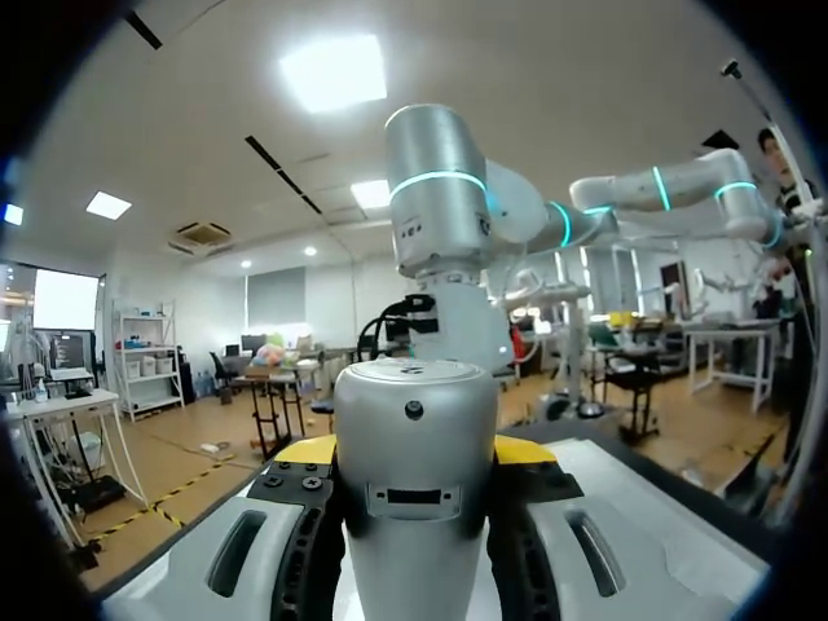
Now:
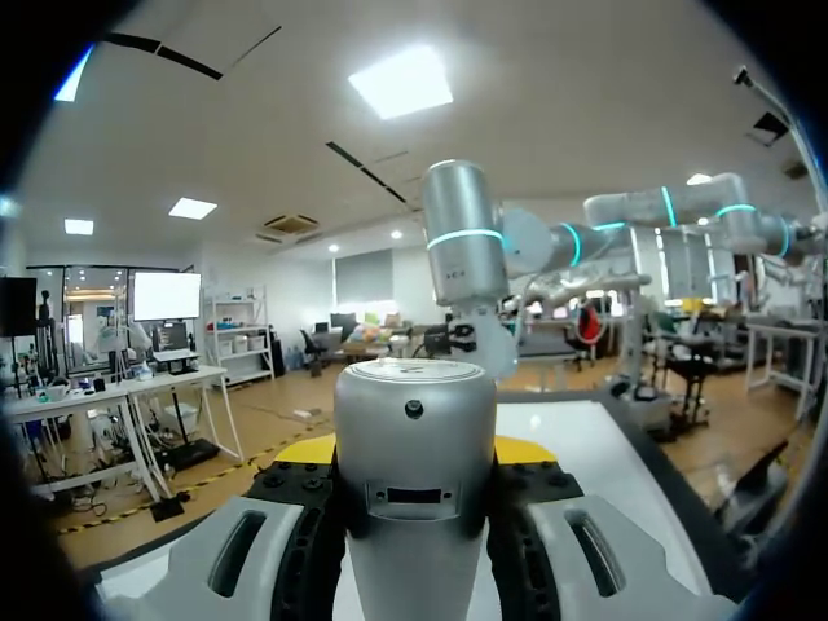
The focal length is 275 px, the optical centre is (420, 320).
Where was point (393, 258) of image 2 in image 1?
[307, 276]
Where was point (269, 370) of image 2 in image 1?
[179, 396]
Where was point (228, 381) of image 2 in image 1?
[136, 407]
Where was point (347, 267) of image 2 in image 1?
[259, 285]
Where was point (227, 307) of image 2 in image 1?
[135, 323]
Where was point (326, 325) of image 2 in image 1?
[237, 347]
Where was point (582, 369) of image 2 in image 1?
[508, 389]
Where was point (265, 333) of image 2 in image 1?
[174, 354]
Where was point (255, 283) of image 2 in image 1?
[165, 298]
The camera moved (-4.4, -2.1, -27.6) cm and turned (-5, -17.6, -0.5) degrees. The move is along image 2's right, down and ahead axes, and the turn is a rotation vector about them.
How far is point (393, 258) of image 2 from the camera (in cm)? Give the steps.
In image 1: (307, 276)
Lens distortion: too large to triangulate
Depth ≈ 546.8 cm
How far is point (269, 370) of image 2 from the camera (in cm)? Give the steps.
In image 1: (179, 396)
Lens distortion: too large to triangulate
Depth ≈ 438.1 cm
